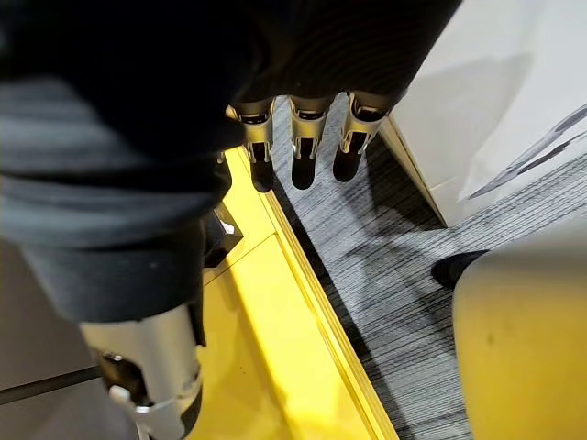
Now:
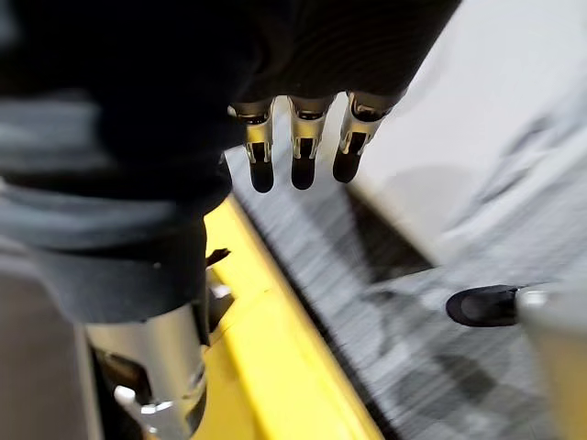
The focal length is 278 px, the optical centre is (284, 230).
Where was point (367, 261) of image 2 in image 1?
[375, 213]
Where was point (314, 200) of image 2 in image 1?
[327, 142]
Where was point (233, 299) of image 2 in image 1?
[239, 237]
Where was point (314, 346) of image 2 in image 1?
[313, 289]
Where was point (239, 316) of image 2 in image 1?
[244, 255]
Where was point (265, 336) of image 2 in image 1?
[268, 276]
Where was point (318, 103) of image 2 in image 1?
on the gripper
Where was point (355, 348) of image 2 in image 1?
[351, 294]
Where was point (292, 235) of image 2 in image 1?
hidden
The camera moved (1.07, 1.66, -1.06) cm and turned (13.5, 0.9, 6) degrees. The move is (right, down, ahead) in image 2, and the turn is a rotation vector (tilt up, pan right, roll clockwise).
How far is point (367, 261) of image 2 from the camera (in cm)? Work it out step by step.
Same point in image 1: (375, 213)
Lens distortion: small
Corrected for the turn = (375, 213) rotated by (-13.5, -0.9, -6) degrees = (372, 269)
Parallax in y = 269 - 261 = 8 px, too small to triangulate
Depth by eye ~ 60.8 cm
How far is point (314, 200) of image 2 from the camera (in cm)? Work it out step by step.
Same point in image 1: (327, 142)
Lens distortion: small
Corrected for the turn = (327, 142) rotated by (-13.5, -0.9, -6) degrees = (315, 207)
Parallax in y = 207 - 200 = 7 px, too small to triangulate
Depth by eye ~ 71.4 cm
